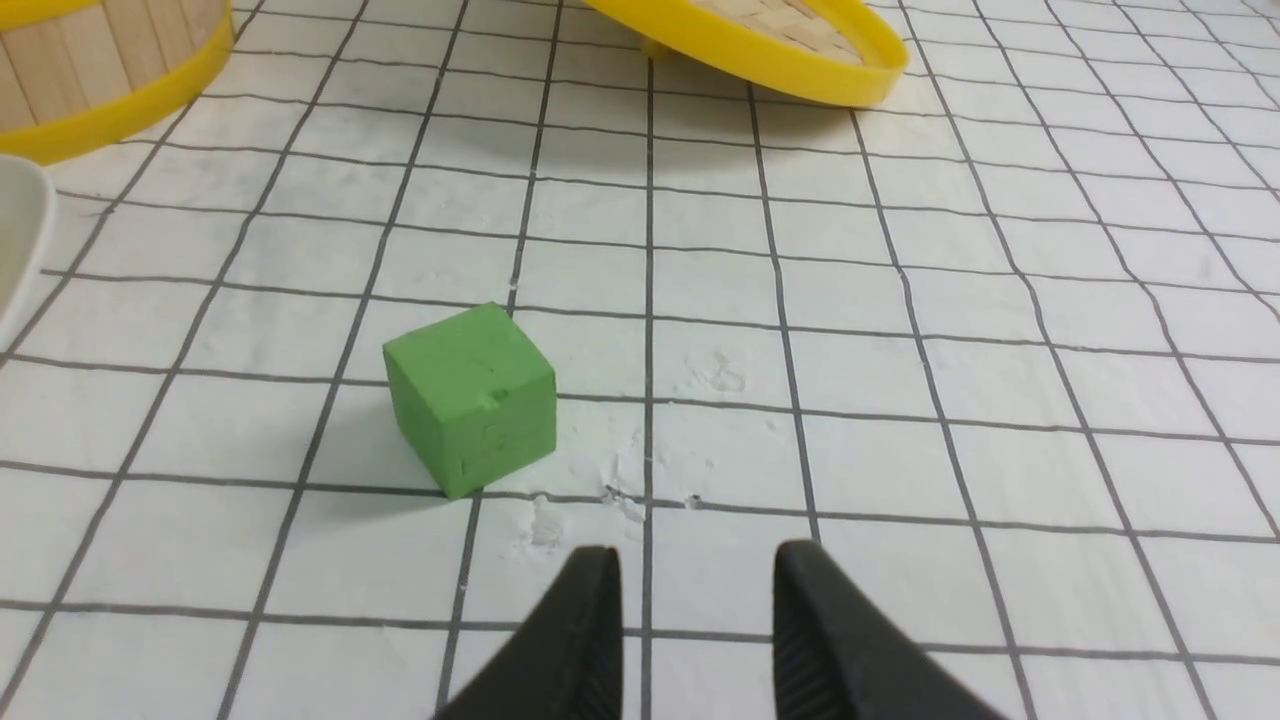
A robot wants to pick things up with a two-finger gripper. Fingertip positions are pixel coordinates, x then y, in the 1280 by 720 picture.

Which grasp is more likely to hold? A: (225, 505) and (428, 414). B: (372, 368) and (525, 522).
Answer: B

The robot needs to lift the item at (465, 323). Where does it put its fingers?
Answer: [[380, 468], [558, 388]]

